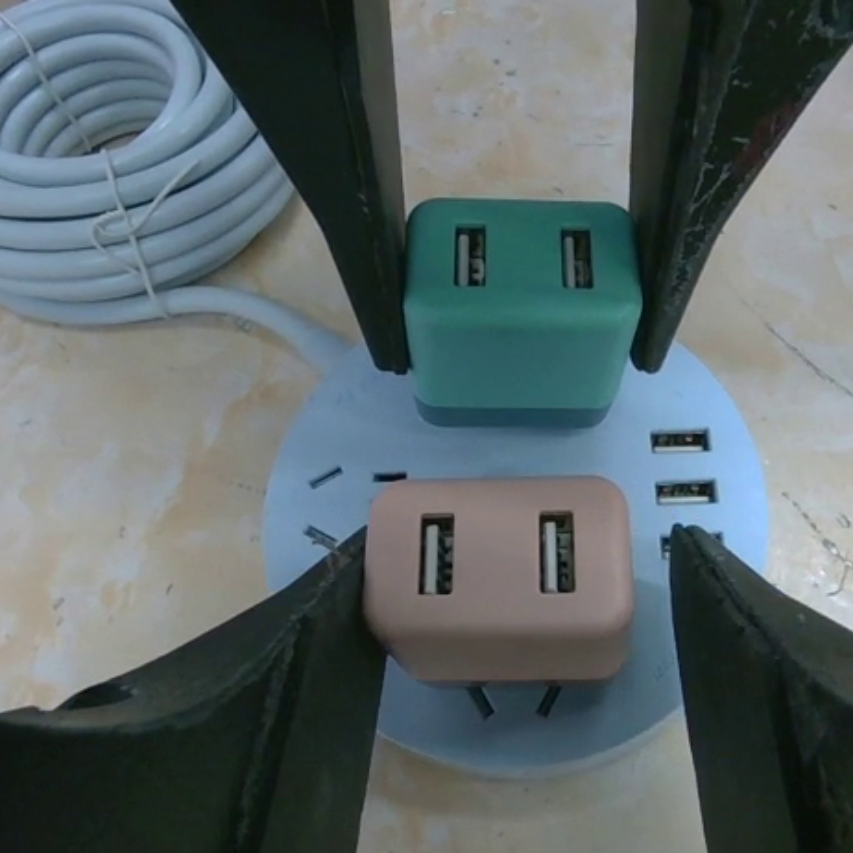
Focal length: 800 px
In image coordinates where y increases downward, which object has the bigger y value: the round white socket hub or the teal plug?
The round white socket hub.

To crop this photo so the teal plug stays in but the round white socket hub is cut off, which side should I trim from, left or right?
Left.

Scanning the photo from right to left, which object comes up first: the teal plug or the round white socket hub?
The teal plug.

